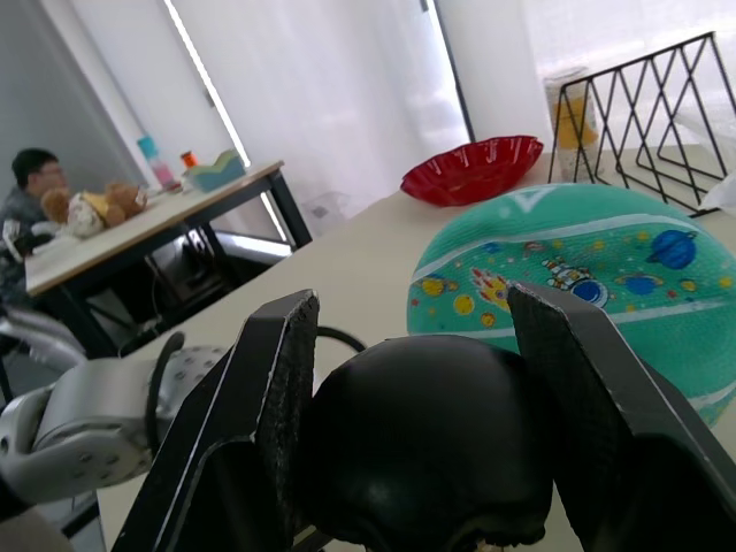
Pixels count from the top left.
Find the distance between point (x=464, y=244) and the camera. 27.7 cm
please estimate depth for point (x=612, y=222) 23.6 cm
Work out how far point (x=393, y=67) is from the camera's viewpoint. 104.9 cm
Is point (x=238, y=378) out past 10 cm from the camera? No
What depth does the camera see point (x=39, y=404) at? 25.5 cm
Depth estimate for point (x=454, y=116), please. 99.3 cm
